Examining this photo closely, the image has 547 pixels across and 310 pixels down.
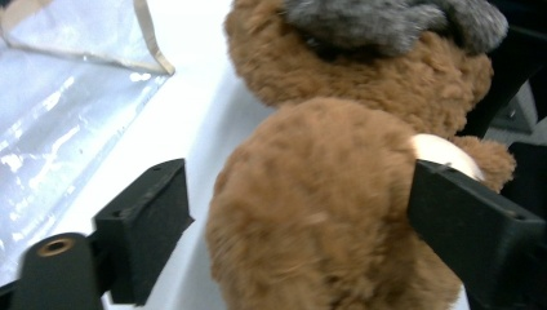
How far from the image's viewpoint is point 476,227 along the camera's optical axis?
0.222ft

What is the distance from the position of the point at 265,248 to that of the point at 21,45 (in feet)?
1.289

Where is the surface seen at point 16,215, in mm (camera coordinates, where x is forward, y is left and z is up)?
(205, 190, -44)

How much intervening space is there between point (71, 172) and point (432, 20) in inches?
11.35

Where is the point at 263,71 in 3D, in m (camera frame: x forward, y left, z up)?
(0.181, 0.006, 0.054)

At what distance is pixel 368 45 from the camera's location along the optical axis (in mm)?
171

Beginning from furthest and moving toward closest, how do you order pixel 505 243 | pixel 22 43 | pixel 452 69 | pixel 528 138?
pixel 528 138, pixel 22 43, pixel 452 69, pixel 505 243

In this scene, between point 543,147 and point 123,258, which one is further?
point 543,147

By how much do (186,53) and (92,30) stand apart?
0.418ft

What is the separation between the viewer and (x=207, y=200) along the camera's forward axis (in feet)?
0.720

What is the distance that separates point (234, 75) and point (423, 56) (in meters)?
0.198

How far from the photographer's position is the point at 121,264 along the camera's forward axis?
6.1cm

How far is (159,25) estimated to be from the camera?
365 mm

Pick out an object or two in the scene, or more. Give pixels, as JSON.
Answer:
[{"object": "cream muzzle", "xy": [445, 151]}]

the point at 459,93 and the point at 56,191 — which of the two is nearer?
the point at 459,93

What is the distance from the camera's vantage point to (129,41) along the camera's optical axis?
0.333 m

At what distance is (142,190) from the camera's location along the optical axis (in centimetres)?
7.1

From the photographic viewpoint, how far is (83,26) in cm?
34.9
